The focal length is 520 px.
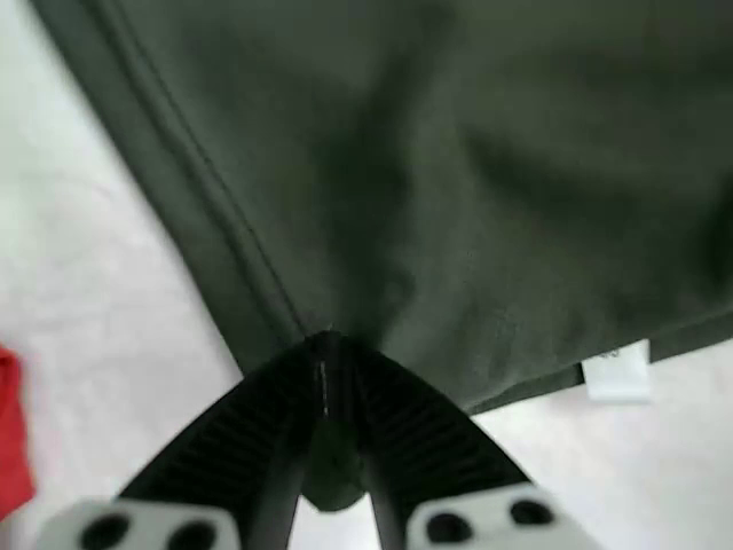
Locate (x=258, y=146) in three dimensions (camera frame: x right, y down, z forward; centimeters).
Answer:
(-2.8, -3.3, 13.2)

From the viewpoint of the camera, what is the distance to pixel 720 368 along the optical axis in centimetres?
13.9

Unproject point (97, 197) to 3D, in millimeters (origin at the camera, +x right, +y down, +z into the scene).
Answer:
(-72, -20, 140)

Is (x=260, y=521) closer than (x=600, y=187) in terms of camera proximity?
Yes

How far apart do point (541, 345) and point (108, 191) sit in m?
0.122

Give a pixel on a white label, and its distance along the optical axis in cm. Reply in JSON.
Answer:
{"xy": [619, 376], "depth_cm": 14.1}

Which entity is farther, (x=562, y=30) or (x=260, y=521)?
(x=562, y=30)

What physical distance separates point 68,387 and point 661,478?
0.172 metres

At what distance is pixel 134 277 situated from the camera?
144mm

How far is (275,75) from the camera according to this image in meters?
0.129

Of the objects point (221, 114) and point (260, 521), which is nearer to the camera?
point (260, 521)

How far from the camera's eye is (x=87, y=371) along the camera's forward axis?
15.1 cm

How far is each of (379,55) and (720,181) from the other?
0.090 m

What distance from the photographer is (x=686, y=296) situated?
131mm

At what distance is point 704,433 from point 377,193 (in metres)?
0.112

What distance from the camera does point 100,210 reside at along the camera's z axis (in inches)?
5.52

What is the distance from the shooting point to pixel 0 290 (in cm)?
14.7

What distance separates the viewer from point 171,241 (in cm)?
14.1
